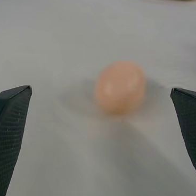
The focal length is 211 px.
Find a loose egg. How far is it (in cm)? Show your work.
Location: (120, 87)
Edges: (95, 88), (145, 88)
Size in pixels = 145 - 95 = 50 px
Actual size: about 4.0 cm
Depth = focal length * actual size / size in pixels = 211 * 4.0 / 50 = 16.9 cm
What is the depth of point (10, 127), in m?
0.075
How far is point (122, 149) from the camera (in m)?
0.135
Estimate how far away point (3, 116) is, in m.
0.070
